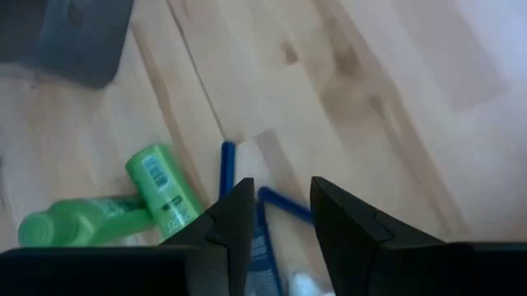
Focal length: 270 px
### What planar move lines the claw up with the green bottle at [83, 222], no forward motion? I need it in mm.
left 118mm and down 44mm

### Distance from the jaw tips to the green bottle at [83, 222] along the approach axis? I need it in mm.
37mm

